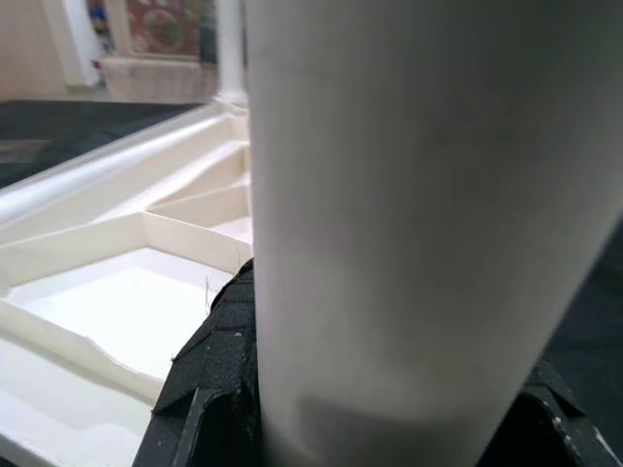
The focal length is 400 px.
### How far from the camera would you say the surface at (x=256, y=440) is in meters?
Approximately 0.061 meters.

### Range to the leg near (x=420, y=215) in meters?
Roughly 0.046 meters from the viewpoint.

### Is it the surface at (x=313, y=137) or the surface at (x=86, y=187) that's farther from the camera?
I think the surface at (x=86, y=187).

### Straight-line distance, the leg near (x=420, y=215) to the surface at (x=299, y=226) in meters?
About 0.015 meters.

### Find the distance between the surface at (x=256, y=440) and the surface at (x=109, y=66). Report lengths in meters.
It comes to 0.881 meters.

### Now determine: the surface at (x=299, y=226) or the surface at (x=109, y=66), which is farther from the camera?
Farther: the surface at (x=109, y=66)

